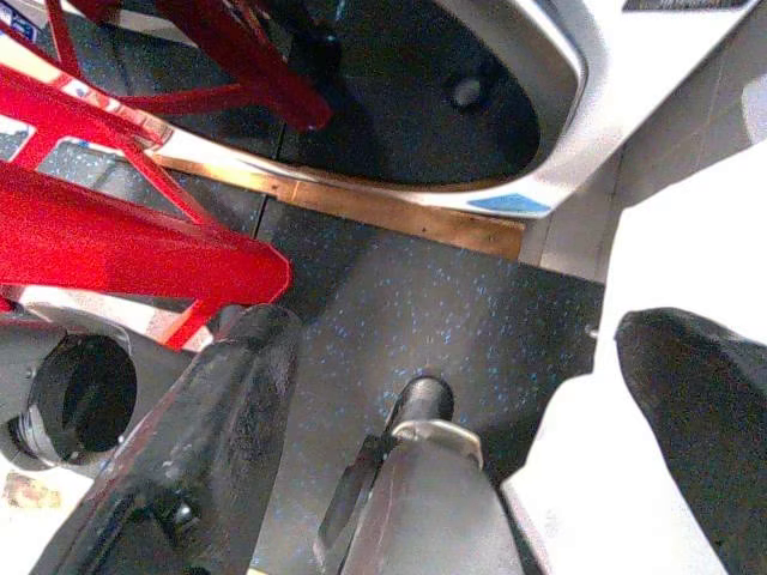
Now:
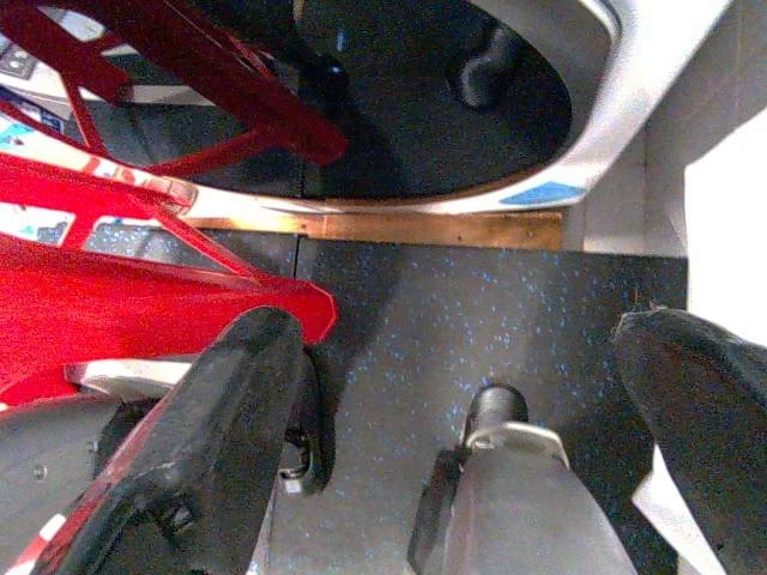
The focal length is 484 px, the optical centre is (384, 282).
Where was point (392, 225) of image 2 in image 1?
[361, 204]
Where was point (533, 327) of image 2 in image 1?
[475, 328]
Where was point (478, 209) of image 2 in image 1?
[447, 205]
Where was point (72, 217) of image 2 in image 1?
[34, 129]
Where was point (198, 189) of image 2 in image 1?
[172, 129]
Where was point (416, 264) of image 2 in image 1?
[377, 246]
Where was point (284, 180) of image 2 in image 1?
[261, 138]
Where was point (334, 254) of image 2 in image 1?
[299, 221]
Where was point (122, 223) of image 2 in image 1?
[88, 146]
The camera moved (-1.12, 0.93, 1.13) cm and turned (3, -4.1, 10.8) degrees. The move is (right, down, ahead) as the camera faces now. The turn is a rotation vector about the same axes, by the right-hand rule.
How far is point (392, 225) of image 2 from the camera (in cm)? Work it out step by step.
In image 1: (361, 204)
Lens distortion: small
Corrected for the turn = (361, 204) rotated by (-3, 4.1, -10.8) degrees = (384, 232)
Disparity in x = 384 - 392 = -8 px, too small to triangulate
Depth ≈ 69.0 cm
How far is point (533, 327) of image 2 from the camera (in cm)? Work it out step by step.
In image 1: (475, 328)
Lens distortion: small
Corrected for the turn = (475, 328) rotated by (-3, 4.1, -10.8) degrees = (521, 333)
Disparity in x = 521 - 533 = -12 px
Pixels from centre = 521 - 384 = 137 px
Depth = (focal length × move right - pixels from centre × move ahead) / disparity = (484 × (-1.12) - 137 × 1.13) / (-12) = (-542.08 - 154.81) / (-12) = -696.89 / (-12) = 58.1 cm
